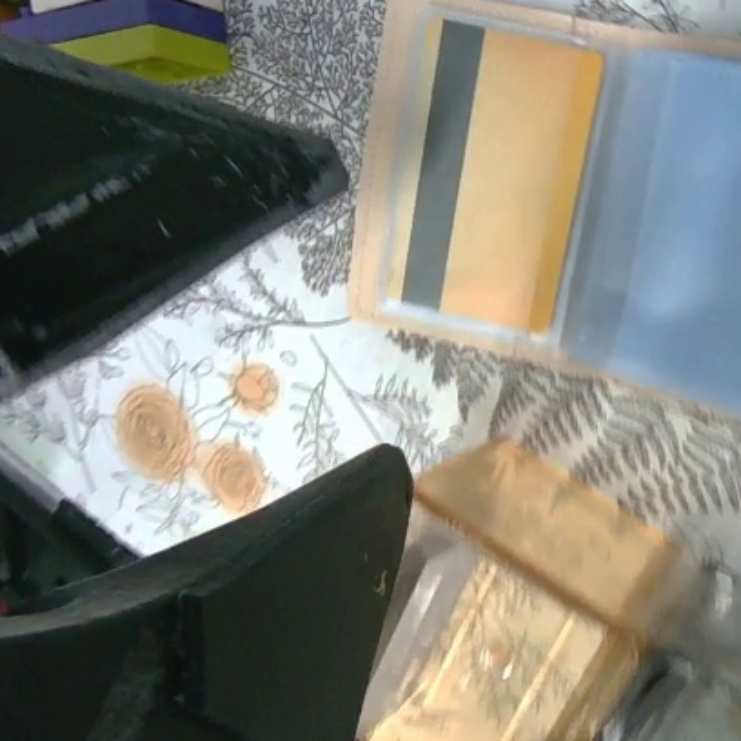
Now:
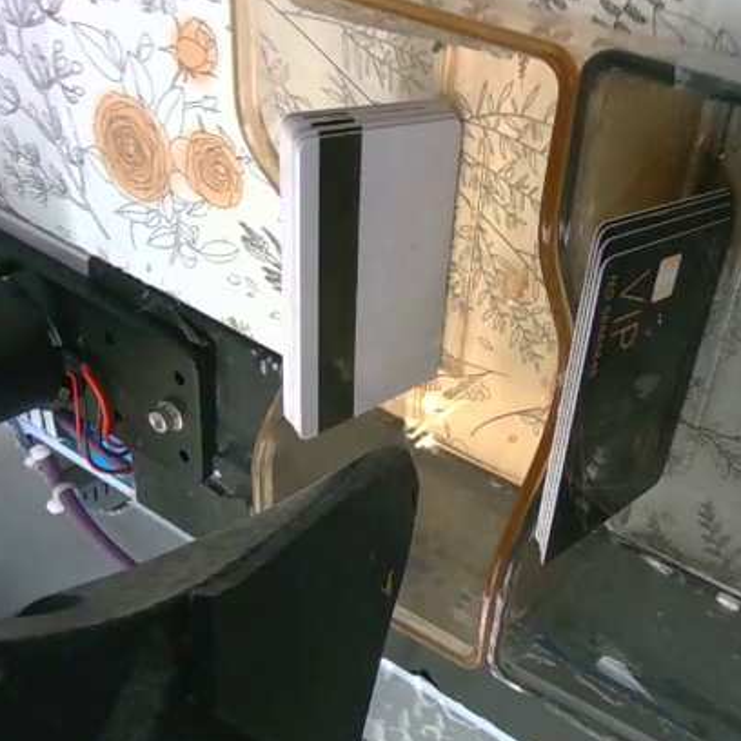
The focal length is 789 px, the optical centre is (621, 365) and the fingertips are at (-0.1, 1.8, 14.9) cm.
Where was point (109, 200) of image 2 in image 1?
[109, 463]
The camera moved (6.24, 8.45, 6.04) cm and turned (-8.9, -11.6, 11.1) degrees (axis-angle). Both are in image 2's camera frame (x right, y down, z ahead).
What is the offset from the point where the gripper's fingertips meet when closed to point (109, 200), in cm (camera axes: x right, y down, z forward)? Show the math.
In image 1: (109, 463)
Lens distortion: small
Without the rotation = (109, 463) rotated by (8.9, 11.6, -11.1) degrees = (330, 408)
Shift in x = 330 - 109 = 221 px
Pixels from centre = 330 - 621 = -291 px
Depth = (focal length * move right - pixels from centre * move ahead) / shift = (789 * 6.24 - (-291) * 6.04) / 221 = (4923.36 - (-1757.64)) / 221 = 6681 / 221 = 30.2 cm
Right of the camera: about -19.8 cm
Down from the camera: about -6.4 cm
From the fingertips = (right, down, depth) - fingertips = (-19.8, -6.4, 30.2) - (-0.1, 1.8, 14.9) = (-19.7, -8.2, 15.3) cm
Would the fingertips close on that exact spot? no
